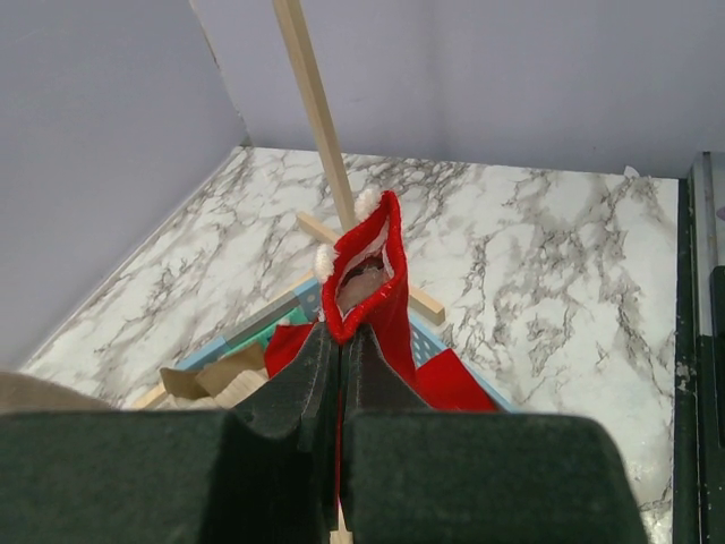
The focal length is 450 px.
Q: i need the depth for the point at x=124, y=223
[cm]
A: around 68.0 cm
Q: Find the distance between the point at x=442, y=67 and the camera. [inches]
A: around 24.8 in
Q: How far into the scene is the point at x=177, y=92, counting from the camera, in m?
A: around 0.723 m
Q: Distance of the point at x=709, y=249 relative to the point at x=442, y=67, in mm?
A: around 407 mm
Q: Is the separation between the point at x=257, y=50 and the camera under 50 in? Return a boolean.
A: true
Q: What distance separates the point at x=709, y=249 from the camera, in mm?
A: around 478 mm
